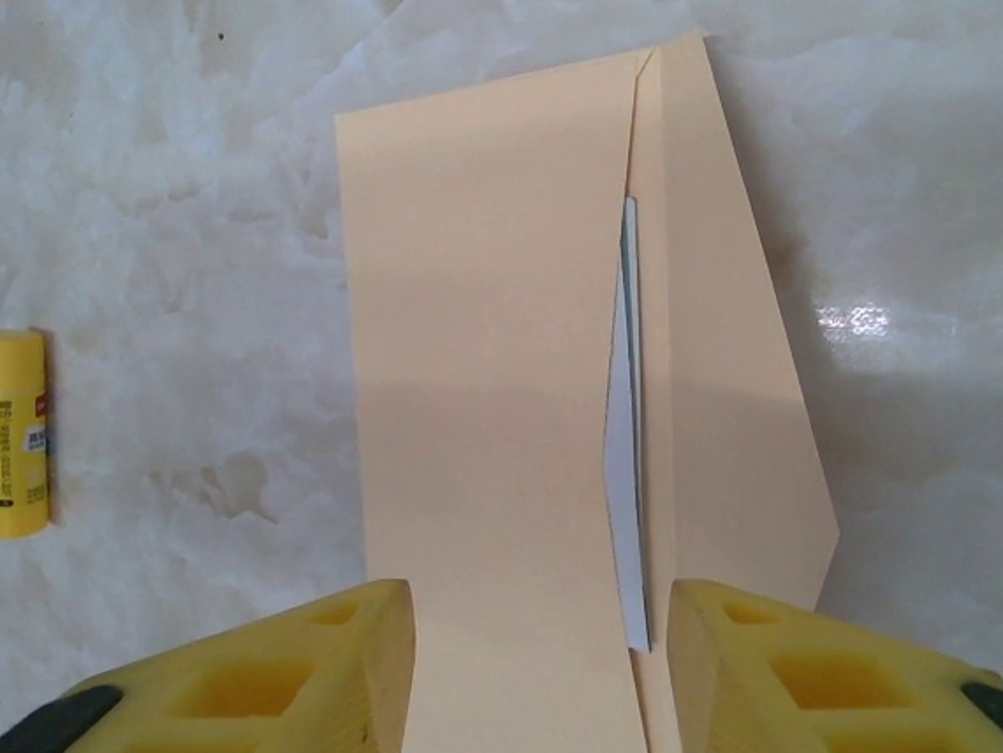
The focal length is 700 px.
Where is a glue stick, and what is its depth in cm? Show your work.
Location: (13, 433)
Endpoints: (11, 332), (19, 537)
Span in pixels = sqrt((19 - 11)**2 + (537 - 332)**2) = 205 px
Physical span ~ 9.8 cm
Depth = focal length * physical span / span in pixels = 700 * 9.8 / 205 = 33.5 cm
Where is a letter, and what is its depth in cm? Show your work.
Location: (625, 453)
Endpoints: (618, 265), (630, 648)
Span in pixels = sqrt((630 - 618)**2 + (648 - 265)**2) = 383 px
Physical span ~ 10.7 cm
Depth = focal length * physical span / span in pixels = 700 * 10.7 / 383 = 19.6 cm
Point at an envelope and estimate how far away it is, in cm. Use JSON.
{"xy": [486, 365], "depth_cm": 20.9}
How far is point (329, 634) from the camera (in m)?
0.074
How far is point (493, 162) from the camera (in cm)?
20.2
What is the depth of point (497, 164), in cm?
20.1
